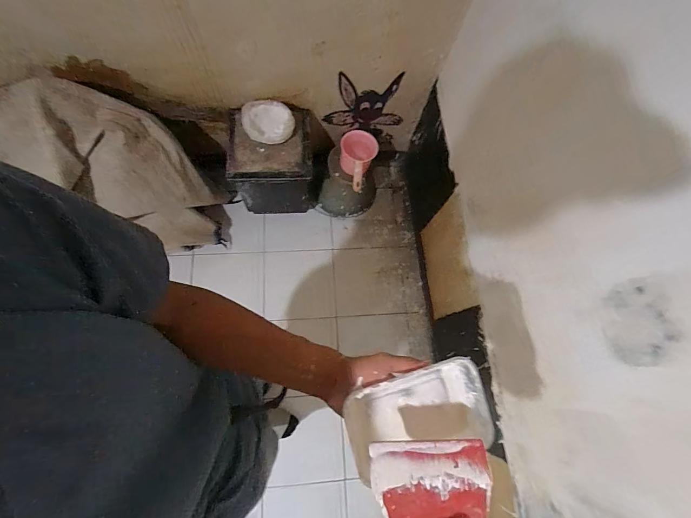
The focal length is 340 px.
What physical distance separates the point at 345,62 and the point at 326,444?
4.456 feet

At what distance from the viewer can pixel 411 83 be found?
1.185 meters

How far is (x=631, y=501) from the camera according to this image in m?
0.527

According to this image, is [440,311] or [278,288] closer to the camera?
[440,311]

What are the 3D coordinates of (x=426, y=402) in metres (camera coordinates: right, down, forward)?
(0.106, 0.189, 0.446)

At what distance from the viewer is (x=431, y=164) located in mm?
1558

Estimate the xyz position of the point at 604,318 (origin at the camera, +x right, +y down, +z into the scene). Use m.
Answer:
(0.422, 0.097, 0.553)

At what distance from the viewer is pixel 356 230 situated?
151.1 cm

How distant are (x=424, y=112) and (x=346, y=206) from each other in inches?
19.37

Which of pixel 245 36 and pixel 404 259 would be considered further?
pixel 404 259

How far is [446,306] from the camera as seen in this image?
1206mm

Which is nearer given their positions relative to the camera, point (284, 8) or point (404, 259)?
point (284, 8)

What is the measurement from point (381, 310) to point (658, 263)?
3.428 feet

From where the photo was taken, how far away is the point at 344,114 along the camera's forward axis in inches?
51.82

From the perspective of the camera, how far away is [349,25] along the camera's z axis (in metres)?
0.968

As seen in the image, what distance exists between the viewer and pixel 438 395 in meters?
0.449

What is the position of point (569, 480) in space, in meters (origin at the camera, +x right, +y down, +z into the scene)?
(0.436, 0.432, 0.661)

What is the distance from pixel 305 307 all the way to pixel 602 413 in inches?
41.87

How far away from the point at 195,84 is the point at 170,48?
0.424ft

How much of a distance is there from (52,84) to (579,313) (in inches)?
54.21

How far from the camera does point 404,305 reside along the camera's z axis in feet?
4.770

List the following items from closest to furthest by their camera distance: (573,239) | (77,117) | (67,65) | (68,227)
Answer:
(68,227) < (573,239) < (77,117) < (67,65)

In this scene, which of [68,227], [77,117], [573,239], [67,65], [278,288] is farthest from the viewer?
[278,288]
